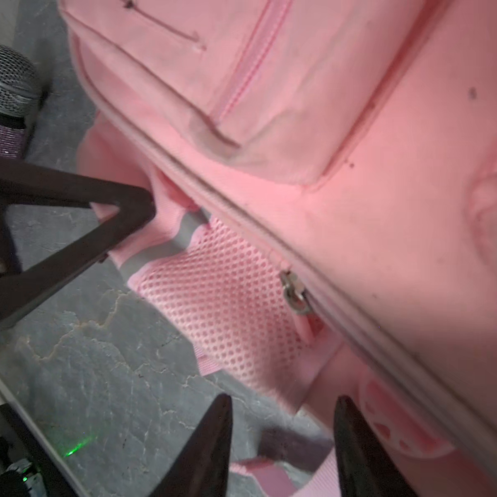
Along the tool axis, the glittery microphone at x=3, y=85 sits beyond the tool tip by 21.9 cm.
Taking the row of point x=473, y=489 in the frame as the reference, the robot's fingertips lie above it.
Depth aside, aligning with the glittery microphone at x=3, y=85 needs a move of 25.8 cm left and 9.9 cm up.
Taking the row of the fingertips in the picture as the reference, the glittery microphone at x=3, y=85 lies above it.
